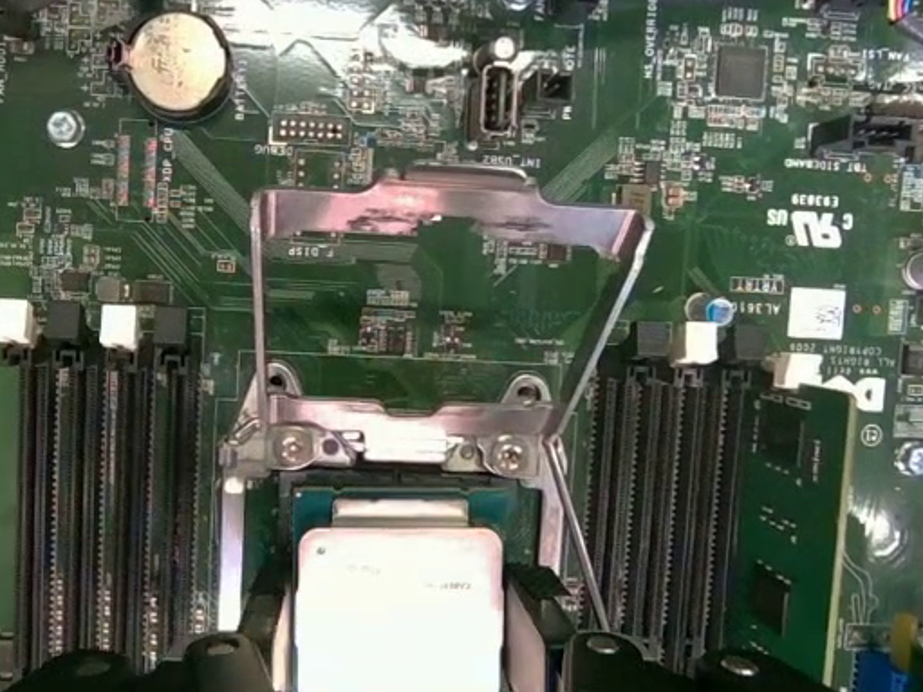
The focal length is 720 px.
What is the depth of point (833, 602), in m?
0.132
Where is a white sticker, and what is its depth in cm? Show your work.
Position in the image: (817, 311)
Endpoints: (788, 311), (844, 315)
Span in the image = sqrt((844 - 788)^2 + (315 - 311)^2) = 56 px
True span ≈ 1.4 cm
Distance from the camera = focal length * true span / span in the image = 720 * 1.4 / 56 = 18.0 cm
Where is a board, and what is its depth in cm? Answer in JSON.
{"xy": [324, 37], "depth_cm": 15.5}
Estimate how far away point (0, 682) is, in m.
0.156
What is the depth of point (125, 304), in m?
0.155
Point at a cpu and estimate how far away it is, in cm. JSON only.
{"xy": [401, 647], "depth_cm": 14.8}
